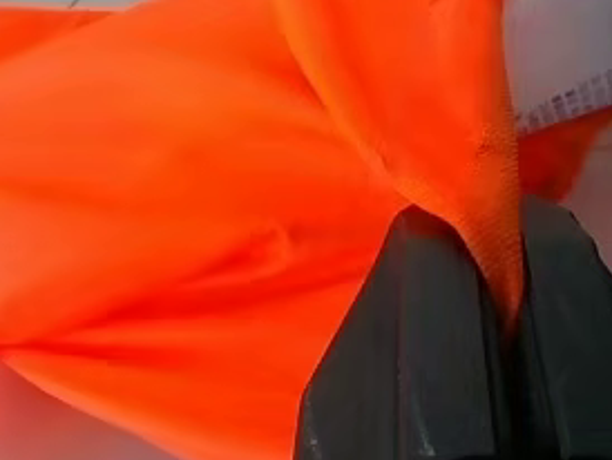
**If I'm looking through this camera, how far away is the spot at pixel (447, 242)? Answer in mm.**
80

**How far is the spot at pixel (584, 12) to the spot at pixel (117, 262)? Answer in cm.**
8.3

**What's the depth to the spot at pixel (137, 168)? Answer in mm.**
148

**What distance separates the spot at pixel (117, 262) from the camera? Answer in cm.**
14.8

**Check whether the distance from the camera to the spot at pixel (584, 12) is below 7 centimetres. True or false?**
false

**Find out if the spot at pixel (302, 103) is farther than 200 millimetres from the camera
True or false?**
false

